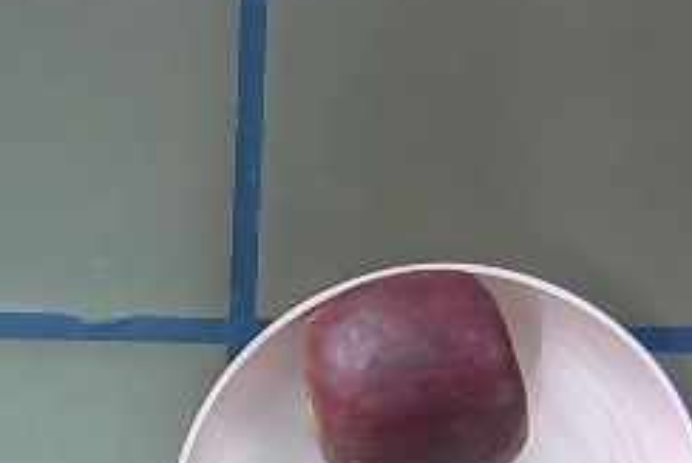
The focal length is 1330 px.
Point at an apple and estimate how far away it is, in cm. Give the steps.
Pixel: (418, 393)
Edges: (310, 405), (515, 361)
Apparent size = sqrt((515 - 310)^2 + (405 - 361)^2) = 210 px
Actual size: about 6.8 cm
Distance = focal length * actual size / apparent size = 1330 * 6.8 / 210 = 43.1 cm
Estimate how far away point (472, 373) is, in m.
0.43
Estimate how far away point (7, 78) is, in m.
0.49
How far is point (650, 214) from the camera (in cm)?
49.6
